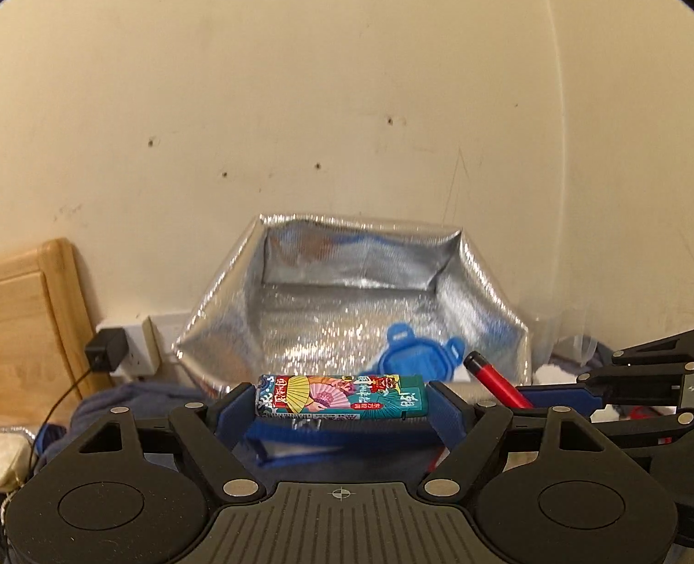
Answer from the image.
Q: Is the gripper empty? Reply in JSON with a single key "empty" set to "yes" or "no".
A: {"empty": "no"}
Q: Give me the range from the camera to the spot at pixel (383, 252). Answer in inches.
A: ~16.6 inches
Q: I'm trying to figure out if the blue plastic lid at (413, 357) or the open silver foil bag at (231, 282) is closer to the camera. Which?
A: the open silver foil bag
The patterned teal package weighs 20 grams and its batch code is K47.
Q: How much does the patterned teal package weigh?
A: The patterned teal package weighs 20 grams.
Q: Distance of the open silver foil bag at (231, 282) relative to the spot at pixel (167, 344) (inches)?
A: ~9.0 inches
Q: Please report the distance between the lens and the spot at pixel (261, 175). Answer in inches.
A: ~16.5 inches
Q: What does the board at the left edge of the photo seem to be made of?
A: Light-colored wood
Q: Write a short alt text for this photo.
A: A black gripper holds a colorful teal package in front of an open silver bag.
